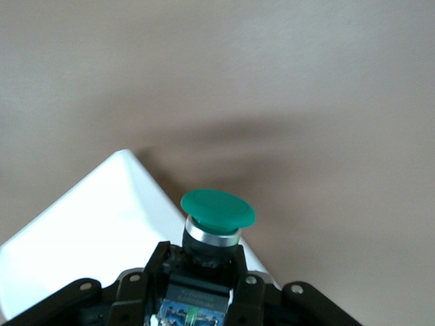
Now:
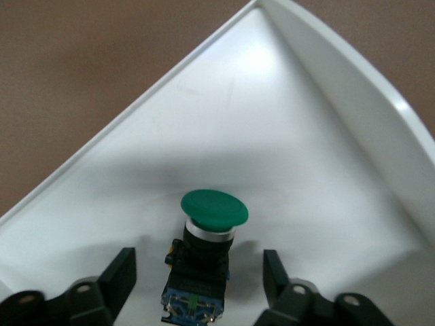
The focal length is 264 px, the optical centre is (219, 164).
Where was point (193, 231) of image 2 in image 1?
moved
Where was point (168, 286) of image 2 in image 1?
moved
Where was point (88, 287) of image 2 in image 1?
on the gripper
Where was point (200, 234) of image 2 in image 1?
moved
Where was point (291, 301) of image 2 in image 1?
on the gripper
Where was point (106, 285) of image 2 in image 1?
on the gripper
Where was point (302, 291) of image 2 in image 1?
on the gripper
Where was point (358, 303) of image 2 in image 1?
on the gripper
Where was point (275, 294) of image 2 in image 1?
on the gripper
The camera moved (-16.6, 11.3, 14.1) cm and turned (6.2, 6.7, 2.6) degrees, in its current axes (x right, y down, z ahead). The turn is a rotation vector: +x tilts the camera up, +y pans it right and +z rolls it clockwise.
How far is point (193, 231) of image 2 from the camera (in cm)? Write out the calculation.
In image 1: it moved, so can't triangulate
Estimated depth ≈ 15.8 cm
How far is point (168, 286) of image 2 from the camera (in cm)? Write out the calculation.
In image 1: it moved, so can't triangulate
Estimated depth ≈ 15.7 cm
